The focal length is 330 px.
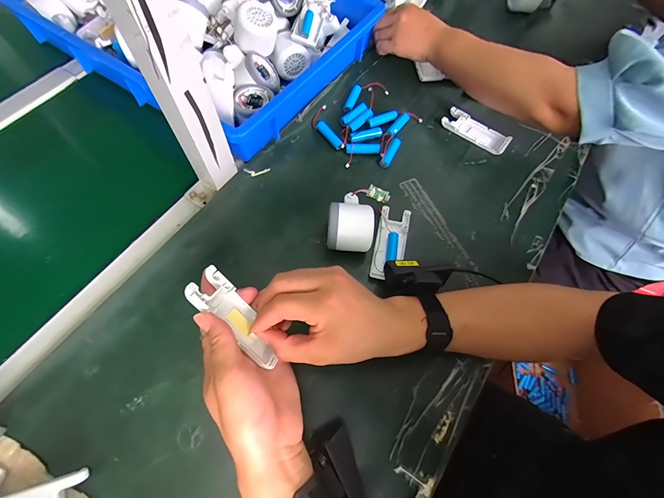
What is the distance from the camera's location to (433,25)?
0.512 meters

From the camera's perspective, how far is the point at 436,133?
1.717ft

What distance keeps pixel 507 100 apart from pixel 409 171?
16.3cm

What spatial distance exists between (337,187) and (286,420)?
0.310m

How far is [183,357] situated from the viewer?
0.363 m

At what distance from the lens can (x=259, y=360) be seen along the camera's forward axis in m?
0.294

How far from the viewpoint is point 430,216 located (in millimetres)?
453

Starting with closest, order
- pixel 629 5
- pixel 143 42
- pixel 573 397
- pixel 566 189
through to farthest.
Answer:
pixel 143 42 < pixel 566 189 < pixel 629 5 < pixel 573 397

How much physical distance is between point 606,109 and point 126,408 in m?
0.633

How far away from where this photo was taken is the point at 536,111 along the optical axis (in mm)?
437

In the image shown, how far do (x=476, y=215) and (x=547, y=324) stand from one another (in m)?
0.178

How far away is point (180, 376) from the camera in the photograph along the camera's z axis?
35.6 centimetres

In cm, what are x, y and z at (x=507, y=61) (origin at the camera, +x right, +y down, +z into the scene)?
(23.4, -25.0, 43.5)

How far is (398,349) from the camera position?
0.306 meters

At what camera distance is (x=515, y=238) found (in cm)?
44.4

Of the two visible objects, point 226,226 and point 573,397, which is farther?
point 573,397

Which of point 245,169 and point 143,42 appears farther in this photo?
point 245,169

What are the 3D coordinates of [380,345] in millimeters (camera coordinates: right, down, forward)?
(44, 87, 295)

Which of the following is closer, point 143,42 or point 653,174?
point 143,42

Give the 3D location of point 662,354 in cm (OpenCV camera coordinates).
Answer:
(28.0, 8.9, 27.7)

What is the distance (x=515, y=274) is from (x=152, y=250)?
0.467 meters

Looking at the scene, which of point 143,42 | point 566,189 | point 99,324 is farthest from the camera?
point 566,189

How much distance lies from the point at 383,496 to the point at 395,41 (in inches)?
24.79
